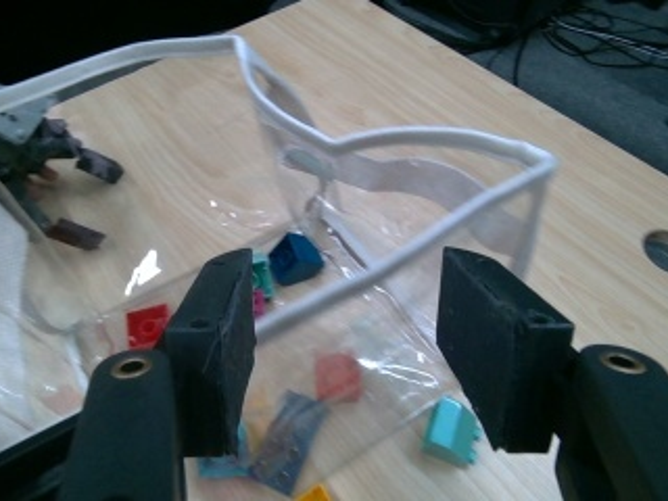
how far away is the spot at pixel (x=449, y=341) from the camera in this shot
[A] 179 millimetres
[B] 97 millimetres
B
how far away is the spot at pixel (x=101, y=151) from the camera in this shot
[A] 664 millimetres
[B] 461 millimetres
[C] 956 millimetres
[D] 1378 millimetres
B
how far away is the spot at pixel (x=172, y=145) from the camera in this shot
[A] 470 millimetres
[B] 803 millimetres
A
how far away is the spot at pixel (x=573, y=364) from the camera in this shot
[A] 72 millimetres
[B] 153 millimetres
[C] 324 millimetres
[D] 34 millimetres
A
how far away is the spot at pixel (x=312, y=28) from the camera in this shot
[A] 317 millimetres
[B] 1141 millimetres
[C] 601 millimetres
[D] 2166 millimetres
C
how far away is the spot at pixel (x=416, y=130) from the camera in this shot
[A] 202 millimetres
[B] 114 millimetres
A
